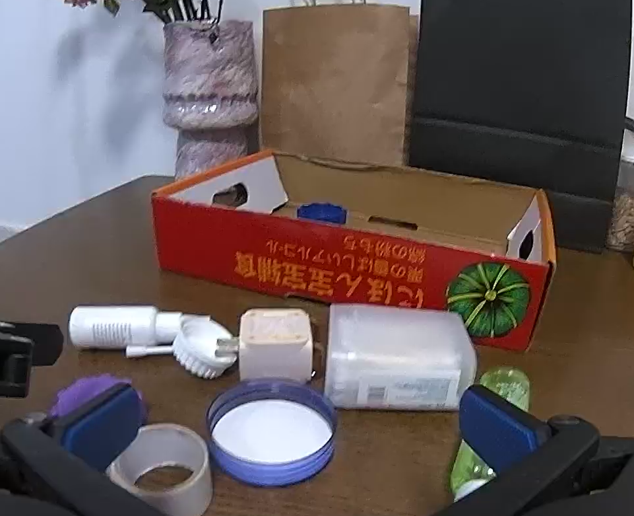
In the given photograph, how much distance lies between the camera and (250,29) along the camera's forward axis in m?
0.613

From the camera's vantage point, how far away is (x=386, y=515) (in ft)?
0.670

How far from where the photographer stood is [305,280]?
15.06 inches

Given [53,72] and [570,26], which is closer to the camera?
[570,26]

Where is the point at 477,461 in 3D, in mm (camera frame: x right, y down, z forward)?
(75, 93, 204)

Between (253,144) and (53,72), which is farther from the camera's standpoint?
(53,72)

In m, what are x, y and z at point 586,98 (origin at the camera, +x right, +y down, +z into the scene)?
(0.309, -0.183, 0.480)

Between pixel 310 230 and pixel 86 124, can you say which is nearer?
pixel 310 230

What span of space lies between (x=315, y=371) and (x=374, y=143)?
38.7 cm

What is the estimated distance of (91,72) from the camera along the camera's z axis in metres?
0.782

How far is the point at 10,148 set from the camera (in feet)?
2.962

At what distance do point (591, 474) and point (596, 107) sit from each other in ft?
1.733

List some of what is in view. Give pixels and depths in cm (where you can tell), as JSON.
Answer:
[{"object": "small cream cube", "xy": [275, 341], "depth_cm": 28.2}, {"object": "blue lid", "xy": [271, 429], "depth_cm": 25.1}, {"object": "green bottle", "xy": [498, 390]}, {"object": "frosted plastic container", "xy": [396, 357], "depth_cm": 26.2}]

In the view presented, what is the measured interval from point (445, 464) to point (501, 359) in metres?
0.117

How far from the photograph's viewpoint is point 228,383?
0.291m

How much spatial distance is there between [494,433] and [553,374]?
0.236 metres

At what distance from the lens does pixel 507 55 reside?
0.496 meters

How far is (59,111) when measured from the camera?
0.833 metres
